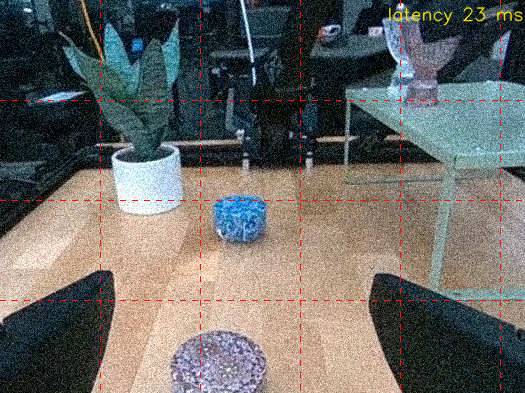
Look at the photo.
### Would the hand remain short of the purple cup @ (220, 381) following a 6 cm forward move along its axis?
Yes.

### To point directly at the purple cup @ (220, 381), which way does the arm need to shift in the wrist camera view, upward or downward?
Down.

